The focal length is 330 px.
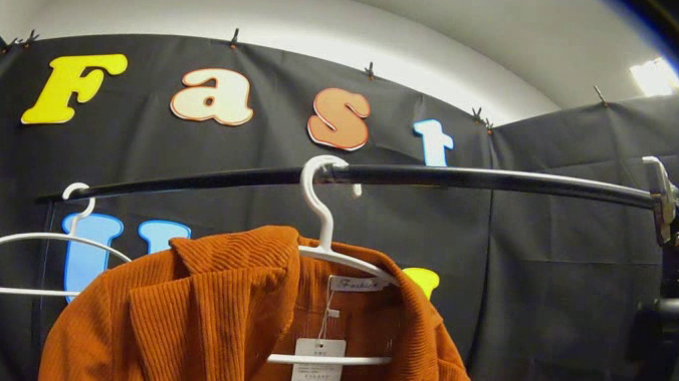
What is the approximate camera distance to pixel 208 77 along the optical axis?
86.3 cm

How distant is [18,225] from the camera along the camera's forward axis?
1.635ft

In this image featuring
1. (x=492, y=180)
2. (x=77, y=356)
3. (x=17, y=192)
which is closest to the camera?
(x=77, y=356)

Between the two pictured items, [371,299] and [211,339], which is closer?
[211,339]

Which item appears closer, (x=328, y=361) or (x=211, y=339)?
(x=211, y=339)

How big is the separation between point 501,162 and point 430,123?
301 millimetres

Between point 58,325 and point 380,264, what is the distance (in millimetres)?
261

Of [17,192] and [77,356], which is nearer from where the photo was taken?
[77,356]

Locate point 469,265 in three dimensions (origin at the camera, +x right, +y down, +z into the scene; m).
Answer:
(0.418, 0.233, 0.931)

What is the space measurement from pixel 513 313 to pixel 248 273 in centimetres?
97.3

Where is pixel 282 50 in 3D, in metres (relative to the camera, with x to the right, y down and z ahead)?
(-0.154, -0.563, 1.021)

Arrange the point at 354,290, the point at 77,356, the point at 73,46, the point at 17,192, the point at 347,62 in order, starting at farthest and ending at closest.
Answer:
the point at 347,62, the point at 73,46, the point at 17,192, the point at 354,290, the point at 77,356

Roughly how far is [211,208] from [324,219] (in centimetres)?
55.4

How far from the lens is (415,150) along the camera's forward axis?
1.033 metres

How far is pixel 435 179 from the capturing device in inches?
9.99

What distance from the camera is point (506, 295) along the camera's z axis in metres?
0.887

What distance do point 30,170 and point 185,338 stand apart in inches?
32.01

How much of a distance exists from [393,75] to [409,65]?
1.124 feet

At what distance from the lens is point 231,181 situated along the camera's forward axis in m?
0.294

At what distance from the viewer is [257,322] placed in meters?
0.187

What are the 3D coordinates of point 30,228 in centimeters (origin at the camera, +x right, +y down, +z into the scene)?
(-73.7, 5.4, 51.2)

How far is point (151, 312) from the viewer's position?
0.155 metres

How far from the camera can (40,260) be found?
0.352m
